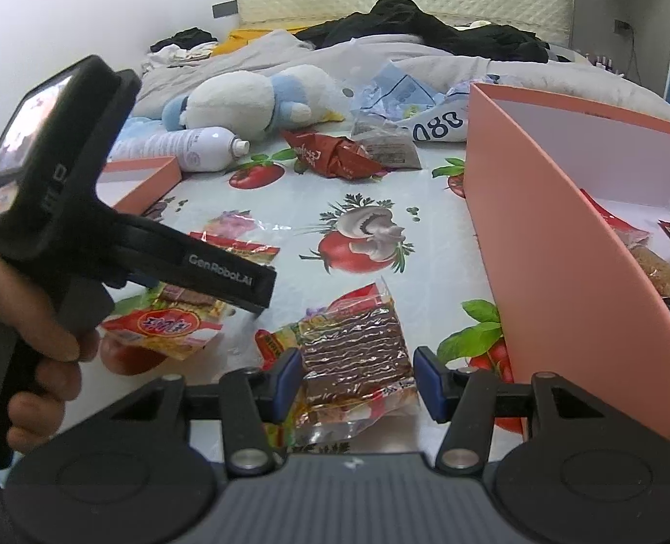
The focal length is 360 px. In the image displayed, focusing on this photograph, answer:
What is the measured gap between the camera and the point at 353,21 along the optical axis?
2.813ft

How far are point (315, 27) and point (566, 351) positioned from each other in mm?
1264

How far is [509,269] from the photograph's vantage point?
0.202 m

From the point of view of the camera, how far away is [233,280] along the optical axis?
17.3 centimetres

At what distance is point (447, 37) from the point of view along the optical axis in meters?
0.696

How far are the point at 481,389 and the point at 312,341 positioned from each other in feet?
0.260

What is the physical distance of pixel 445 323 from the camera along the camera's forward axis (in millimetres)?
224

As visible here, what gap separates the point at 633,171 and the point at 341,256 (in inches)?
14.01

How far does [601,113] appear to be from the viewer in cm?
27.5

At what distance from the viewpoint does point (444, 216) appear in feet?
1.072

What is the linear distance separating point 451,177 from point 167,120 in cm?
40.8

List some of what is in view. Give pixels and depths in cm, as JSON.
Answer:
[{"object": "deep pink box", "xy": [568, 241], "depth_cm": 12.0}]

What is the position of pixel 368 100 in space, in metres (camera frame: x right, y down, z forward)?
(0.047, -0.255, 0.491)

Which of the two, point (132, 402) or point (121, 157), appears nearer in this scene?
point (132, 402)

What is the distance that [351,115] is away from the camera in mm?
498

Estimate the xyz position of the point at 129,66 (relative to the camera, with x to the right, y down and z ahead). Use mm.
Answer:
(-1090, -1064, 1426)

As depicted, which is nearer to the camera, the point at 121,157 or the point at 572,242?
the point at 572,242

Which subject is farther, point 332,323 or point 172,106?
point 172,106
